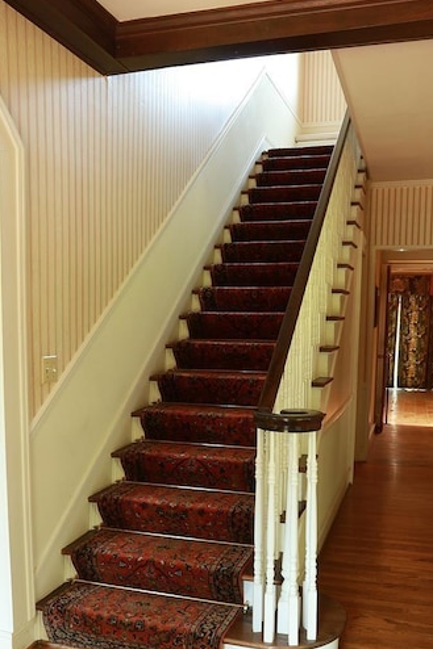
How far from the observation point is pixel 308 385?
10.8 ft

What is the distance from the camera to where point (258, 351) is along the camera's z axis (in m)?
4.03

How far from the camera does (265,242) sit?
5052 mm

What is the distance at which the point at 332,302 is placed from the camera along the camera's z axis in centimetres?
415

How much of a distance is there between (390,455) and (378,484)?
56.2 inches

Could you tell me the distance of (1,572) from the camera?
255 centimetres

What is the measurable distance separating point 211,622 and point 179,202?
9.32ft

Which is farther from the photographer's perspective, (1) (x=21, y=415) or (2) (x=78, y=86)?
(2) (x=78, y=86)

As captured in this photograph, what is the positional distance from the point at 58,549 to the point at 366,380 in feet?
13.8

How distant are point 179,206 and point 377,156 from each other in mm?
1781

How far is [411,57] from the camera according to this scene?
3183 millimetres

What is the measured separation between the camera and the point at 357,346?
5.63 m

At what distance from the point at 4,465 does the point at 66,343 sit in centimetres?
69

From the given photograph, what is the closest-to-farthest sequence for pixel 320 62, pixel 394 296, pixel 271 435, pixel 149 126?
1. pixel 271 435
2. pixel 149 126
3. pixel 320 62
4. pixel 394 296

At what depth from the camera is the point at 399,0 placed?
2655 mm

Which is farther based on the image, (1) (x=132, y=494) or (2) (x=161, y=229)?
(2) (x=161, y=229)

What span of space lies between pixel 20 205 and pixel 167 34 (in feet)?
3.48

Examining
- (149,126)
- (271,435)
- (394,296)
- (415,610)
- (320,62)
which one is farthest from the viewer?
(394,296)

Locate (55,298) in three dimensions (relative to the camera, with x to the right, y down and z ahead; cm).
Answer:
(-73, -10, 293)

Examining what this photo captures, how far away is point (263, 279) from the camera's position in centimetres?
475

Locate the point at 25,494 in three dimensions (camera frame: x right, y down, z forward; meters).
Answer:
(-0.83, 0.75, 2.65)

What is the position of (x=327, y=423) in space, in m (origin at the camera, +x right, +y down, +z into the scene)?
(0.70, 0.64, 3.85)
